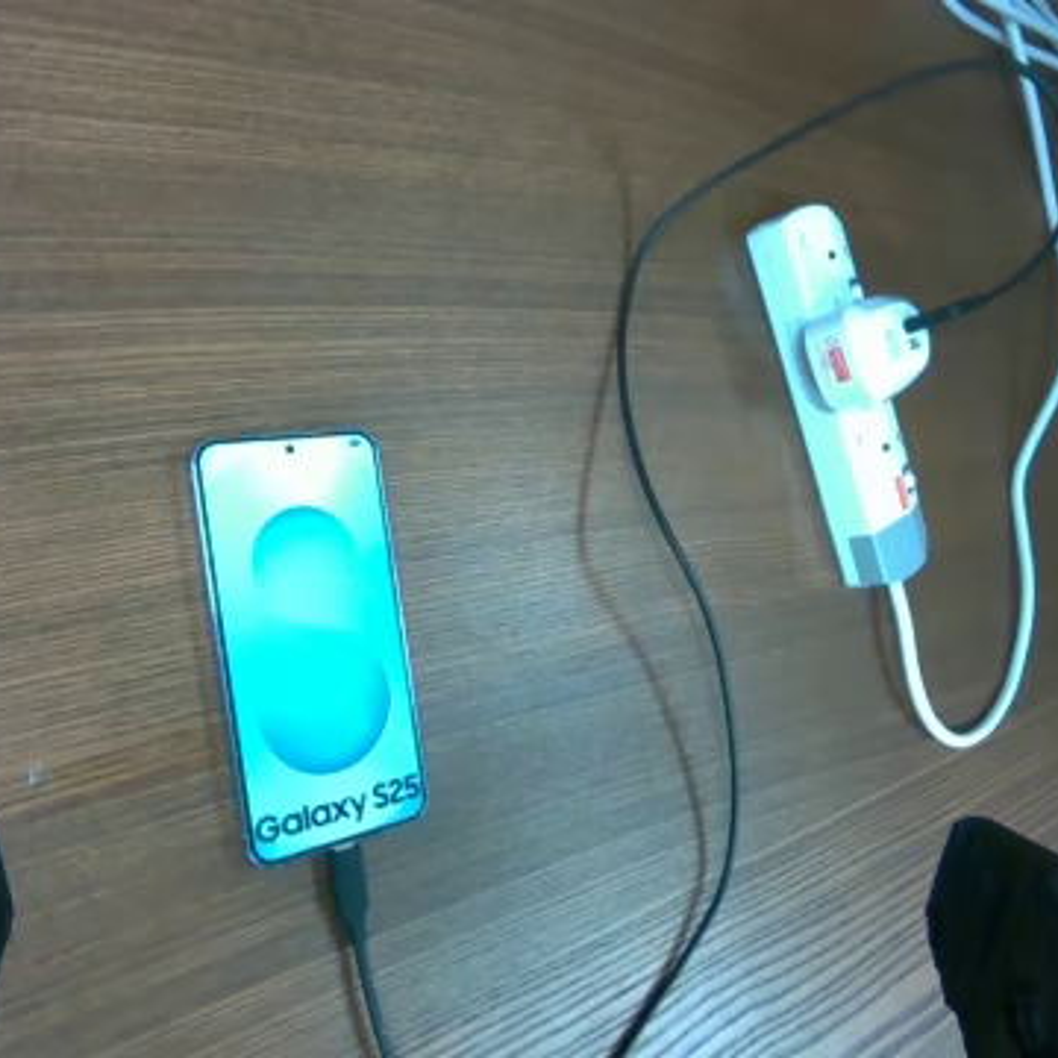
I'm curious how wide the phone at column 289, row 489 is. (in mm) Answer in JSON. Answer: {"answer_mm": 69}
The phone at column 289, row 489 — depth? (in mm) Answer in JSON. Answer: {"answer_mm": 335}
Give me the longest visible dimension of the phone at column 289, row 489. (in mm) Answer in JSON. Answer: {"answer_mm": 142}
